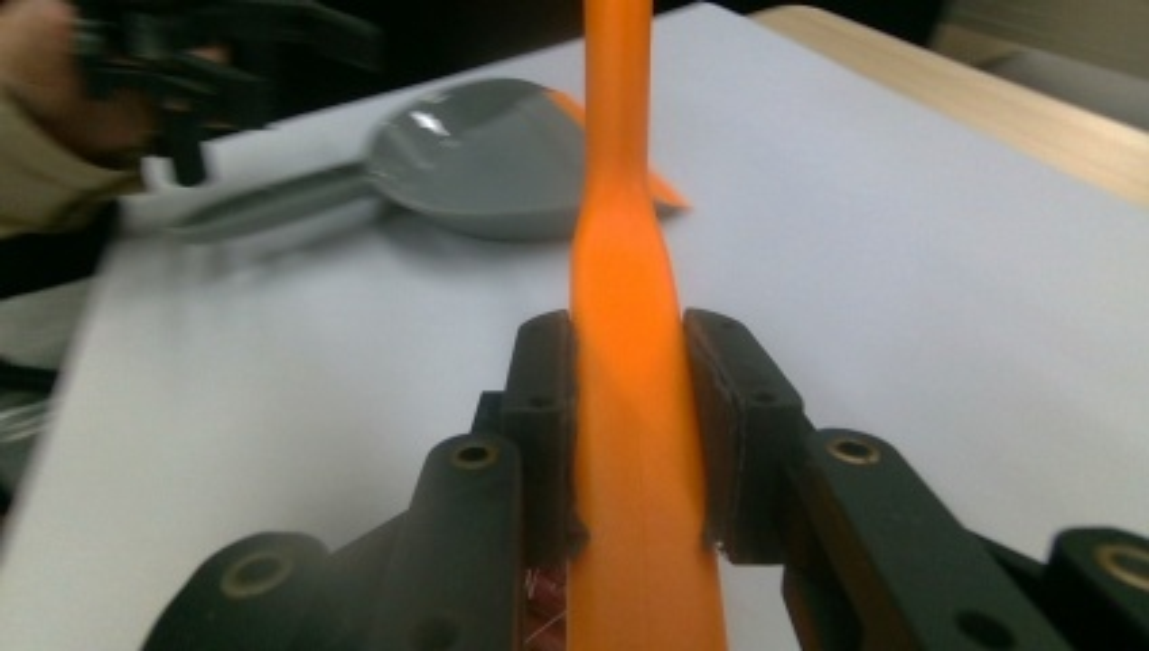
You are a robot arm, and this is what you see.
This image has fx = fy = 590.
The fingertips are ten centimetres off the table.
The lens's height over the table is nineteen centimetres.
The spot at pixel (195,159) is four centimetres above the table.
